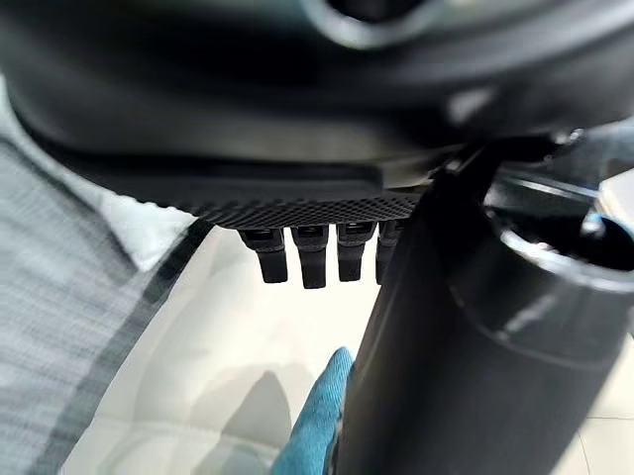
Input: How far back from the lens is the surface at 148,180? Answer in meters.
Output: about 0.065 meters
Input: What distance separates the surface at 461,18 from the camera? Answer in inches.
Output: about 1.6 inches
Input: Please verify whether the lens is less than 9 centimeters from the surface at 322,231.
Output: no
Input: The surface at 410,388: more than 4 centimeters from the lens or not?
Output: yes
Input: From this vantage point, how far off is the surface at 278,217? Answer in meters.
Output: about 0.088 meters
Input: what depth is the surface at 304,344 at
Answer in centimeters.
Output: about 34.4 centimeters
